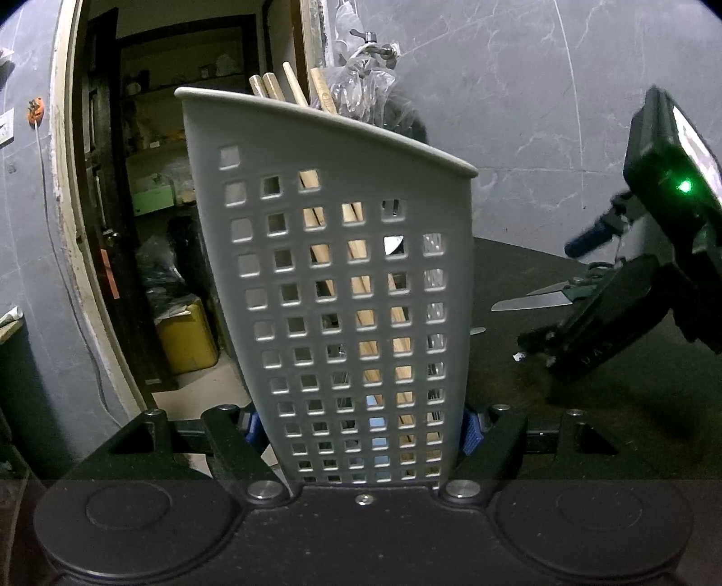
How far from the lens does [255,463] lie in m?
0.072

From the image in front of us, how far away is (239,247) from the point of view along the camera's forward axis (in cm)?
7.7

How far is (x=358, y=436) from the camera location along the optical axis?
102 millimetres

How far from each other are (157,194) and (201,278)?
55.4cm

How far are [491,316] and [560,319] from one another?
7.2 centimetres

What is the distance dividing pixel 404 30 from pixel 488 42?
0.271 m

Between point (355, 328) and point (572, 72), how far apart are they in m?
0.524

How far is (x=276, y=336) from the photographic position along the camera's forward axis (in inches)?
3.43

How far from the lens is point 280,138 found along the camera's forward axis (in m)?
0.067

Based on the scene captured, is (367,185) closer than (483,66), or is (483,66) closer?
(367,185)

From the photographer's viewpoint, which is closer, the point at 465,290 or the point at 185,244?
the point at 465,290

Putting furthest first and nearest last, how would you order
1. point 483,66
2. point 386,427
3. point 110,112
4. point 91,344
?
point 110,112 → point 91,344 → point 483,66 → point 386,427

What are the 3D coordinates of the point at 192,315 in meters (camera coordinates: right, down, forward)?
(-0.842, 0.013, 1.519)

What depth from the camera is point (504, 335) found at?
0.274 meters

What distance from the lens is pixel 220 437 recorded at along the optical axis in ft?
0.266

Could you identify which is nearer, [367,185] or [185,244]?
[367,185]

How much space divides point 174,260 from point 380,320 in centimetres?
178.7

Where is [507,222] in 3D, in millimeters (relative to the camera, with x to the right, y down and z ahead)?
(261, -163, 555)

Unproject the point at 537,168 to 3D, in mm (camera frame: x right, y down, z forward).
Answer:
(282, -234, 458)

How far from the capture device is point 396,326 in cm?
8.8

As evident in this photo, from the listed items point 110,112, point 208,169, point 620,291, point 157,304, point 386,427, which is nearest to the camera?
point 208,169

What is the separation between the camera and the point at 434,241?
0.266 feet

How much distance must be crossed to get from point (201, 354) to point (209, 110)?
1.802m
